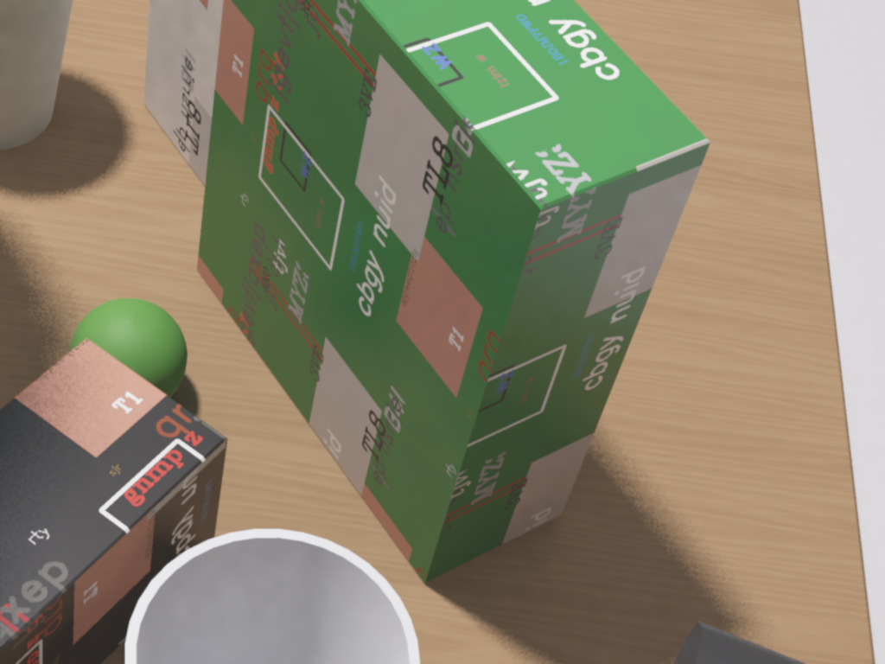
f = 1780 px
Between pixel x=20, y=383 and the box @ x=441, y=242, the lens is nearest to the box @ x=441, y=242.
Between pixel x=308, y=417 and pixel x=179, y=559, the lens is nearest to pixel x=179, y=559.
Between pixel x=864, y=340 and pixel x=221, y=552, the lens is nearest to pixel x=221, y=552.
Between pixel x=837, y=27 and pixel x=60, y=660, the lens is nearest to pixel x=60, y=660.
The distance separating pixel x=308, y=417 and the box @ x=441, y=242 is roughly 6.0 inches.
